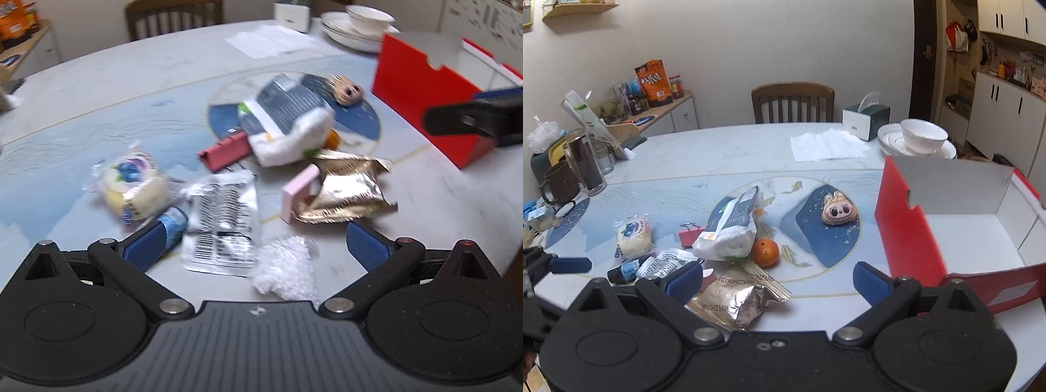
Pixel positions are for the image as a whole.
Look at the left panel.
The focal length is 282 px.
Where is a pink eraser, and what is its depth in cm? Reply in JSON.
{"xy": [299, 191], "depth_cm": 23.3}
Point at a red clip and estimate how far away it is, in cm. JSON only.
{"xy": [224, 150], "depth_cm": 29.9}
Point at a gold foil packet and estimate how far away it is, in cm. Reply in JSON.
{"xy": [347, 193], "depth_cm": 23.4}
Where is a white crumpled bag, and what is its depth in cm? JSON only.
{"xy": [285, 249], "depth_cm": 20.6}
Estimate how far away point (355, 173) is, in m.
0.246
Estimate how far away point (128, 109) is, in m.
0.396
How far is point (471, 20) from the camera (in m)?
1.410
